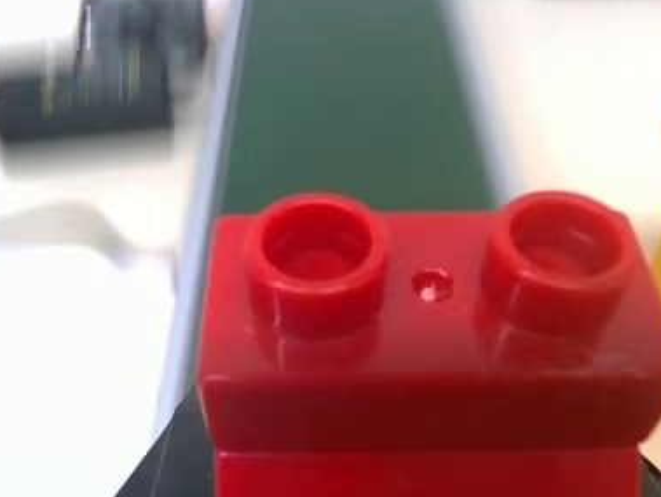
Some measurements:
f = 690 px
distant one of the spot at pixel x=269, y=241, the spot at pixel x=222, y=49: spot at pixel x=222, y=49
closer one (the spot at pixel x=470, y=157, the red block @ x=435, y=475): red block @ x=435, y=475
